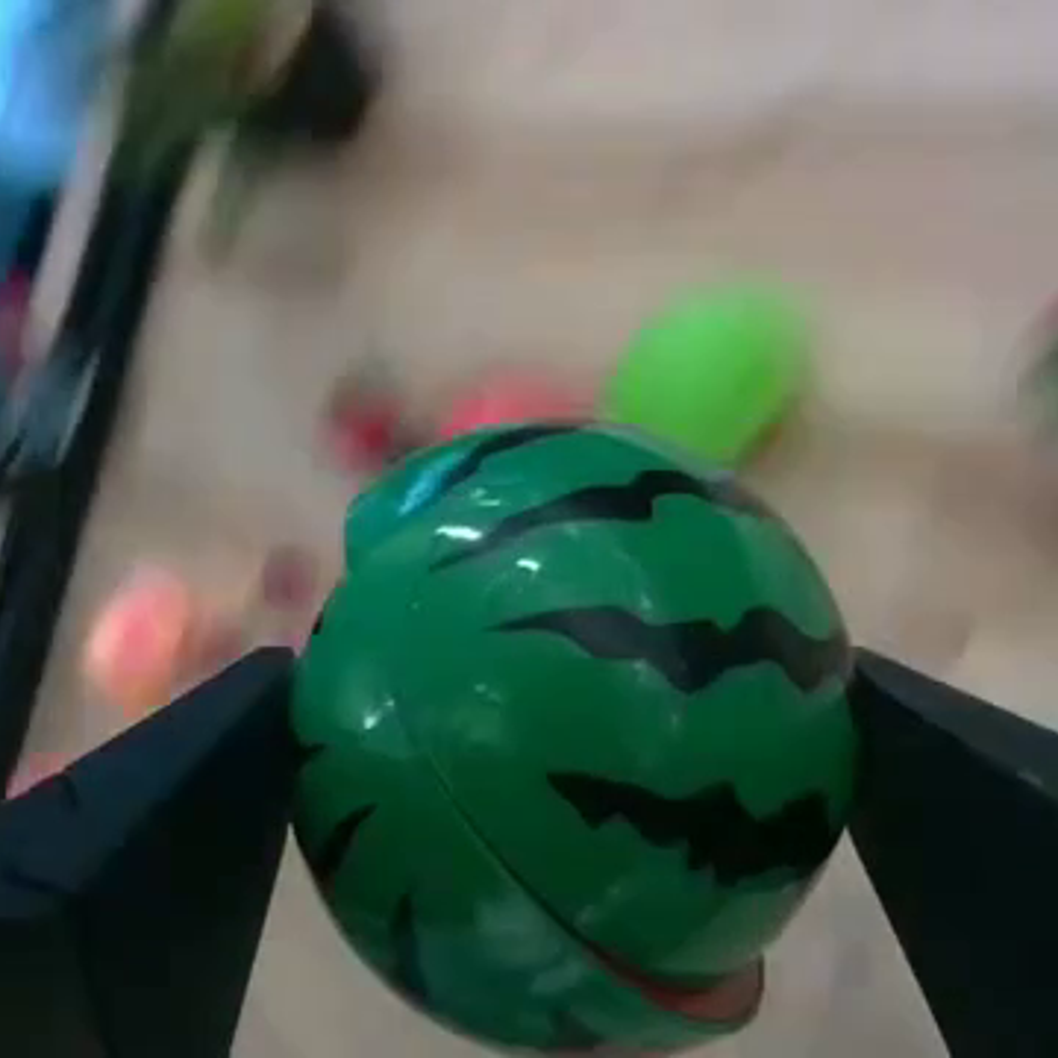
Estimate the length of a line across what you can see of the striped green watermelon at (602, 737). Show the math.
True size ≈ 5.3 cm
Opposite edges: (298, 737), (853, 737)
Apparent size = 853 − 298 = 555 px
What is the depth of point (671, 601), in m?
0.084
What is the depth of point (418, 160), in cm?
44.5
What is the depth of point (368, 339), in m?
0.446
